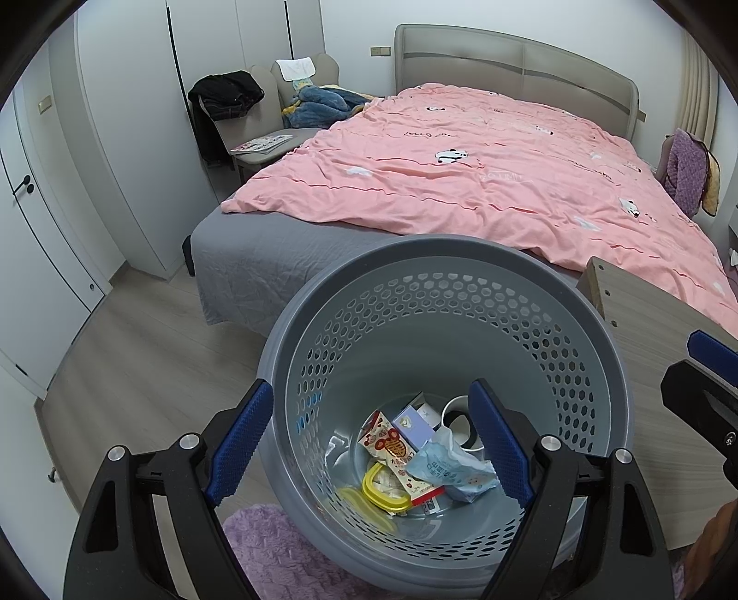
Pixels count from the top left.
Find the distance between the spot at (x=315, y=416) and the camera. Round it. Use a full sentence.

From the viewpoint of this photo, the spot at (x=315, y=416) is 22cm away.

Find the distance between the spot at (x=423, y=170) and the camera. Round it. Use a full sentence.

From the viewpoint of this photo, the spot at (x=423, y=170) is 60cm away.

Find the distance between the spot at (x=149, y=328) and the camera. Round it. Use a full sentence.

From the viewpoint of this photo, the spot at (x=149, y=328) is 104cm away.

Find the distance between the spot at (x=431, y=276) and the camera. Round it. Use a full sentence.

From the viewpoint of this photo, the spot at (x=431, y=276) is 26cm away.

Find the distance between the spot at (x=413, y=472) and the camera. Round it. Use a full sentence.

From the viewpoint of this photo, the spot at (x=413, y=472) is 28cm away.

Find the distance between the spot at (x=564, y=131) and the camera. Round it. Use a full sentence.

From the viewpoint of this photo, the spot at (x=564, y=131) is 105cm away.

